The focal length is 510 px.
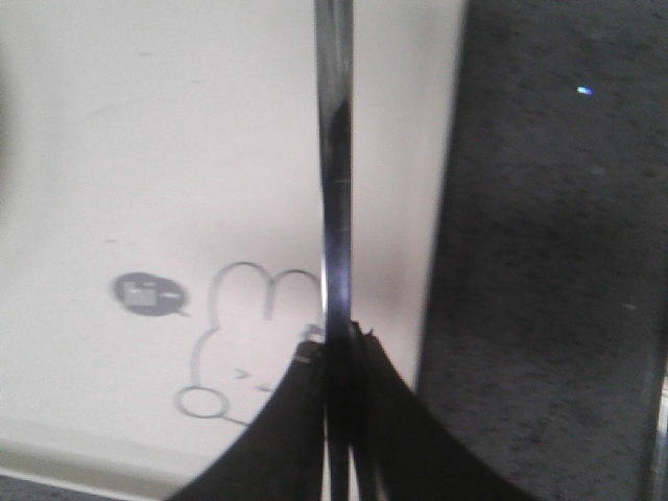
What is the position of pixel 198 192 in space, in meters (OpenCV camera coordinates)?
(-0.055, -0.019, 0.215)

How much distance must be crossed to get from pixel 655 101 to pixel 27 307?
0.889ft

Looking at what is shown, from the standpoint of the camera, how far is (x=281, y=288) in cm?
21.7

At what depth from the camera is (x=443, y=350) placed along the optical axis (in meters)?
0.22

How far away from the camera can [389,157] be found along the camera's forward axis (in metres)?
0.21

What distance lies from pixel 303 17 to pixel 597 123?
0.12 m

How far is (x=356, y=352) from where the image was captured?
0.345 ft

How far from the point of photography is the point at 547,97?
0.21 m

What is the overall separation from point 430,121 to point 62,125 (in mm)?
151

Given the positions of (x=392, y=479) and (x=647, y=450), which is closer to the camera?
(x=392, y=479)

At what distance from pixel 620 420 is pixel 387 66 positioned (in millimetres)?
174

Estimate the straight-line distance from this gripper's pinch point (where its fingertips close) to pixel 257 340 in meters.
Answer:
0.11

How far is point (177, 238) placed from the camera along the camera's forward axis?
8.53 inches

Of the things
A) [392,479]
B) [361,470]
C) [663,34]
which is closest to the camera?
[392,479]

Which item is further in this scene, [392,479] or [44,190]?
[44,190]

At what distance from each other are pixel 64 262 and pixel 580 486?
238 millimetres

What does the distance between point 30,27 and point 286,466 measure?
217mm

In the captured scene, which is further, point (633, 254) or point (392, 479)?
point (633, 254)

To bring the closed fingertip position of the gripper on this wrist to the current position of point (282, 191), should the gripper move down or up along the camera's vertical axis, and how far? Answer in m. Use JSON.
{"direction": "up", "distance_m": 0.051}

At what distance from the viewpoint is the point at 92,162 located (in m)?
0.21

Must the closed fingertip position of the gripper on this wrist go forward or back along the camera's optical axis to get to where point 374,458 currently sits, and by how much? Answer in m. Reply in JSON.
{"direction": "back", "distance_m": 0.043}

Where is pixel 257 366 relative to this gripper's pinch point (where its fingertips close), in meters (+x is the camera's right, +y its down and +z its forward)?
(-0.034, 0.023, 0.103)

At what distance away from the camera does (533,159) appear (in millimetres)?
208

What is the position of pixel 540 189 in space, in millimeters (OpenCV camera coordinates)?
(85, -20, 209)

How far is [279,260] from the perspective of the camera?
216mm

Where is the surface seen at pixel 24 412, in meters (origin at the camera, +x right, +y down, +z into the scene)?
(-0.134, 0.076, 0.227)

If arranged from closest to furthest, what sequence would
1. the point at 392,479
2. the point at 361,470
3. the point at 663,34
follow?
the point at 392,479 → the point at 361,470 → the point at 663,34
